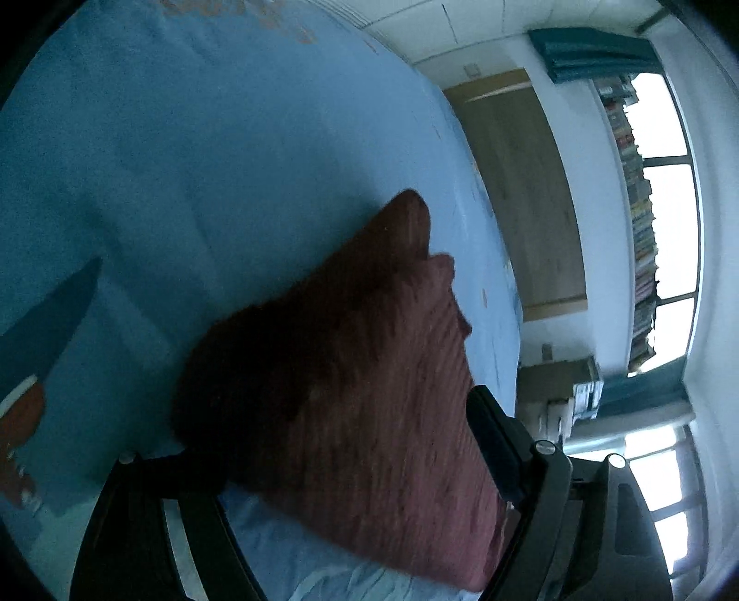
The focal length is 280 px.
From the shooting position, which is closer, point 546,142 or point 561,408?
point 546,142

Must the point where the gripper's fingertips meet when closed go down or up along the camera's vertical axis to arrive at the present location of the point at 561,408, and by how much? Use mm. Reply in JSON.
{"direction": "down", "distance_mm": 645}

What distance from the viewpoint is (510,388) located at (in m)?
0.97

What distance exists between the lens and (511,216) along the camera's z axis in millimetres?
1412

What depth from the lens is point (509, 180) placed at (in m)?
1.31

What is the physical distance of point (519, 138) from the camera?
1.16m

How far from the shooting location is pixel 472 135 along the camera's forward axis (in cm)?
126.0

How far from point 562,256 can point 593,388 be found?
100.0 centimetres

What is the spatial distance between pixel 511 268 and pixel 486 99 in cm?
99.1

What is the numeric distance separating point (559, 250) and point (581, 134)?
0.72m

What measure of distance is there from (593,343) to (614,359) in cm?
29.9

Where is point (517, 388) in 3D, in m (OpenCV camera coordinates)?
(1.076, 0.582, 1.853)

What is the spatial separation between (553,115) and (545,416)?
192.2 cm

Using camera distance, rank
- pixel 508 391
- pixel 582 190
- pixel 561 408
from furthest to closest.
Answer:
pixel 561 408
pixel 582 190
pixel 508 391

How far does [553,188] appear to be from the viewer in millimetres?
1231

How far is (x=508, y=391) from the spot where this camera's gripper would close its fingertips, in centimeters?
95.7

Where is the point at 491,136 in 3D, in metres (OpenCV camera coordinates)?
(0.638, -0.927, 1.222)

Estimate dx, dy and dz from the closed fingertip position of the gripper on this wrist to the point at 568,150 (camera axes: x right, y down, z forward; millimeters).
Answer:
(1082, -914, 970)

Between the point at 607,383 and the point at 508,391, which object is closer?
the point at 508,391

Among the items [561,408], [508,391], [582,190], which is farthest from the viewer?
[561,408]

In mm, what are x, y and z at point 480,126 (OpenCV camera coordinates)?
(580, -981, 1217)

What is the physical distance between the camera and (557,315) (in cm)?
160.5

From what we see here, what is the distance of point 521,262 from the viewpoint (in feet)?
5.02

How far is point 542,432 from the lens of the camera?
1699 millimetres

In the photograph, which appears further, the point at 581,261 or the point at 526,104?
the point at 581,261

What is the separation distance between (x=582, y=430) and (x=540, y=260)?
1.49 metres
